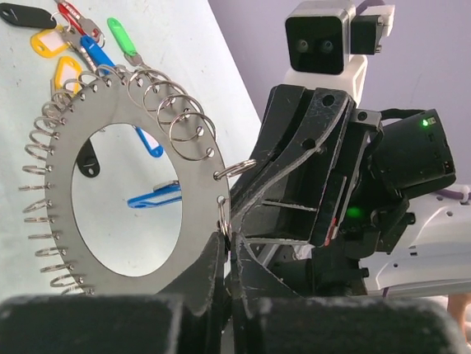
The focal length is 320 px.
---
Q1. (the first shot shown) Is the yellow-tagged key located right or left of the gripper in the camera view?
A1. Left

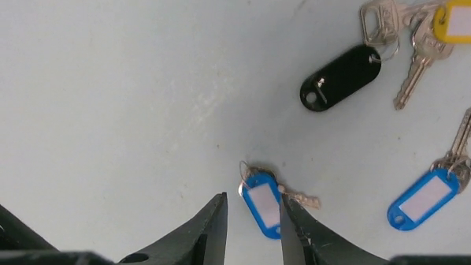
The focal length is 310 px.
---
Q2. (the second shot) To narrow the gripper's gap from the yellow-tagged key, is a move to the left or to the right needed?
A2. Right

